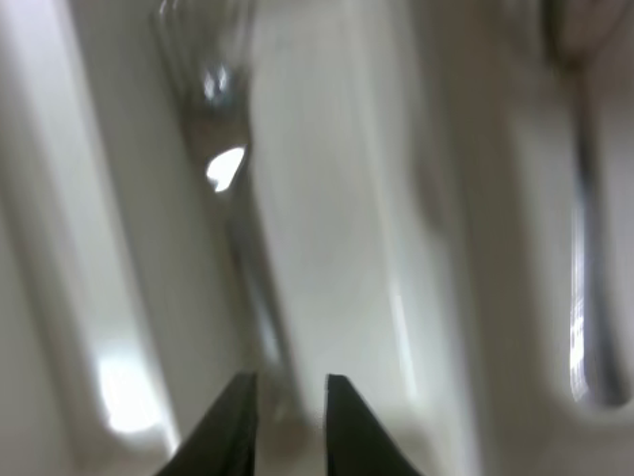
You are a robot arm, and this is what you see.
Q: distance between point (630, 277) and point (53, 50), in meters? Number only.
0.252
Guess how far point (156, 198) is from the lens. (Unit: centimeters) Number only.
17.8
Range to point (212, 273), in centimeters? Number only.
19.3
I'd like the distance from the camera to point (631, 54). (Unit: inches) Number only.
6.2
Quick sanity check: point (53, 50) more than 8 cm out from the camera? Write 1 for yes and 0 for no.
1
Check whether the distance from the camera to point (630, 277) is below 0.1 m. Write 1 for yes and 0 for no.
0
